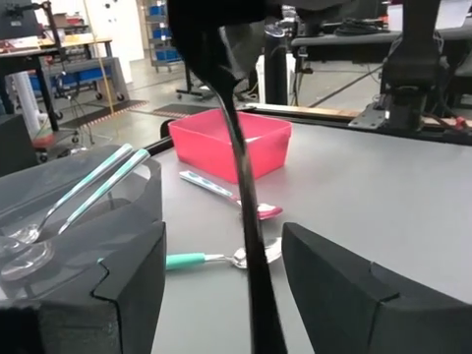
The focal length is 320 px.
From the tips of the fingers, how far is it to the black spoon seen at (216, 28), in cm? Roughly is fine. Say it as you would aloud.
seven centimetres
